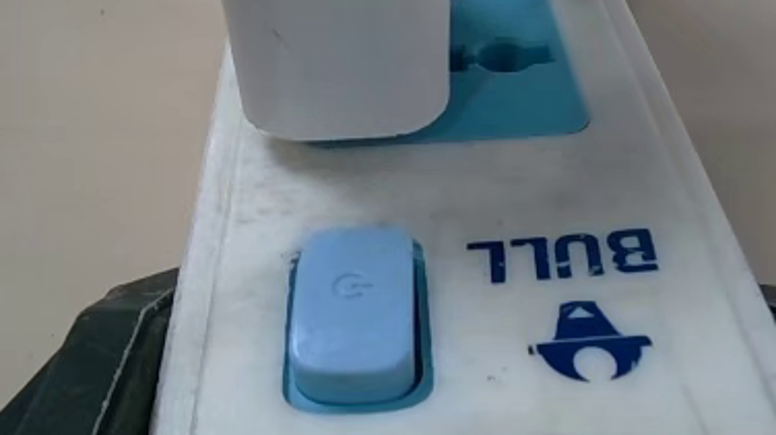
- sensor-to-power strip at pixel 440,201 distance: 81 millimetres
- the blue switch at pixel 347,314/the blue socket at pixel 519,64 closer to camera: the blue switch
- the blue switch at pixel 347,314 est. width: 11 millimetres
